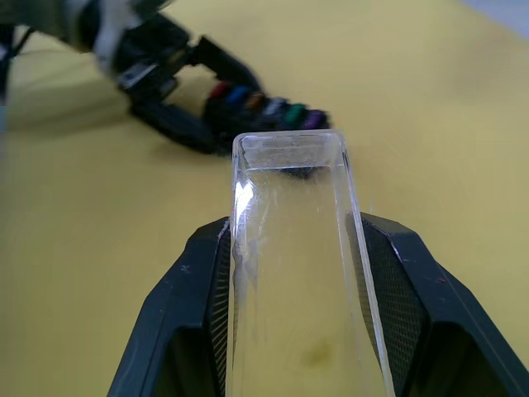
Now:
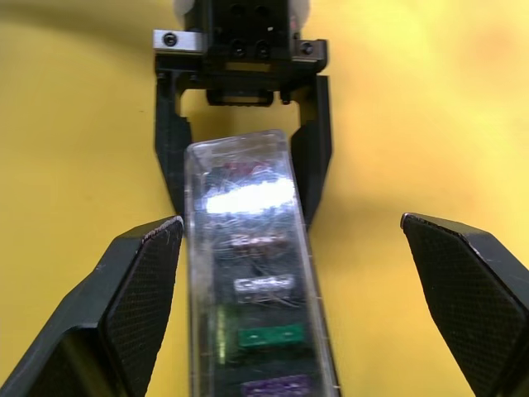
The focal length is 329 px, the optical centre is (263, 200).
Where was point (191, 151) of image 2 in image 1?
moved
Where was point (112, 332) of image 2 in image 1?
on the gripper
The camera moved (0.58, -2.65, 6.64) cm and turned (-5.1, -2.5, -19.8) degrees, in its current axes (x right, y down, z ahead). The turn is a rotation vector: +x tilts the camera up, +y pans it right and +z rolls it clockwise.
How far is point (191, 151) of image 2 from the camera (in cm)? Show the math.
Match in image 1: it moved, so can't triangulate
Estimated depth ≈ 12.8 cm
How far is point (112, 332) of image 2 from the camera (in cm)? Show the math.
Match in image 1: it moves with the camera, so can't triangulate
Estimated depth ≈ 5.8 cm
